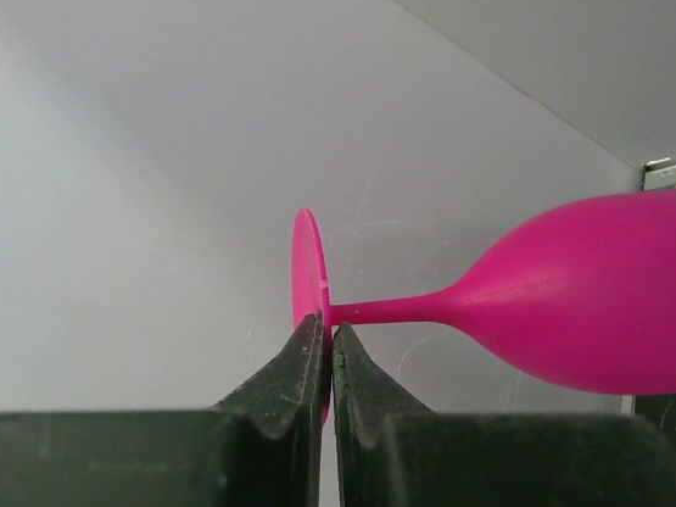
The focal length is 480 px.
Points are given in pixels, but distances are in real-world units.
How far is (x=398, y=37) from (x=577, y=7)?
132 mm

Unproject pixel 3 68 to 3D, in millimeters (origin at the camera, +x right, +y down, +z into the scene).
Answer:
(-180, -99, 255)

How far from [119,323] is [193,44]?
0.18 meters

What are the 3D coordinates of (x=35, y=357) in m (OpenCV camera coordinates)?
(-0.161, 0.055, 0.249)

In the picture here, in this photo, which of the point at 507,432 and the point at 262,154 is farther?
the point at 262,154

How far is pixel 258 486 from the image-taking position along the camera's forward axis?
4.7 cm

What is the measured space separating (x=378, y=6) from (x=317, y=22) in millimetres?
61

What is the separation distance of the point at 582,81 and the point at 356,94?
0.21m

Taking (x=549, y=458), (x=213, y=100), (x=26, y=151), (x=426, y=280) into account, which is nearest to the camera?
(x=549, y=458)

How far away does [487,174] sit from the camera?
417mm

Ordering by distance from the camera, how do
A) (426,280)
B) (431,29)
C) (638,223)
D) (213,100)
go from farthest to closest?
1. (431,29)
2. (426,280)
3. (213,100)
4. (638,223)

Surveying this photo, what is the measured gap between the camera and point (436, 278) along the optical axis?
1.243ft

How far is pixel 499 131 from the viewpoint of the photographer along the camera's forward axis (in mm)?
430

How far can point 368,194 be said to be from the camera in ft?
1.17

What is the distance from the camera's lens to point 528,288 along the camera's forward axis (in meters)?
0.15

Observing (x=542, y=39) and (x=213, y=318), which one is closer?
(x=213, y=318)

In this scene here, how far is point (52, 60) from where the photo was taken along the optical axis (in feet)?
0.88

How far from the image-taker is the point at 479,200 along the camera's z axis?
409mm

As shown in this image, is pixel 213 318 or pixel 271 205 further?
pixel 271 205

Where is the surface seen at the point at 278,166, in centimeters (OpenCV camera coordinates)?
(-4.0, -5.9, 32.5)

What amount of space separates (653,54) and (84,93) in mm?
411

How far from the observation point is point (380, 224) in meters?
0.36

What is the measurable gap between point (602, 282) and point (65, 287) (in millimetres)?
257
